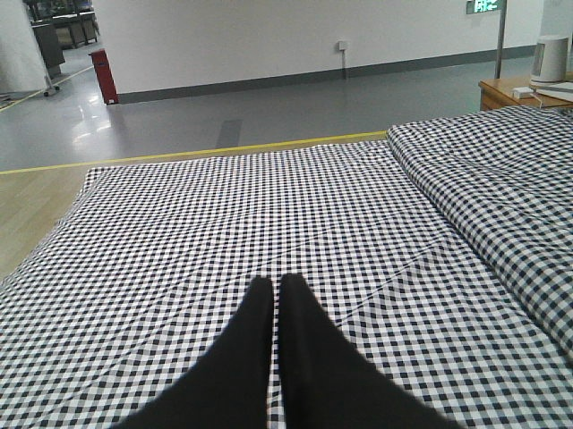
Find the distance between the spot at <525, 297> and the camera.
about 69.9 cm
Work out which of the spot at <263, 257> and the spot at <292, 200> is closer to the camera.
the spot at <263, 257>
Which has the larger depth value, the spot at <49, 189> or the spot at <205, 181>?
the spot at <49, 189>
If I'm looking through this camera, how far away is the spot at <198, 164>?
about 150.7 cm
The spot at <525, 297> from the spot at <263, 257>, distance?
about 48.3 cm
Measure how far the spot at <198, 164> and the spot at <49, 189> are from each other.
about 197.9 cm
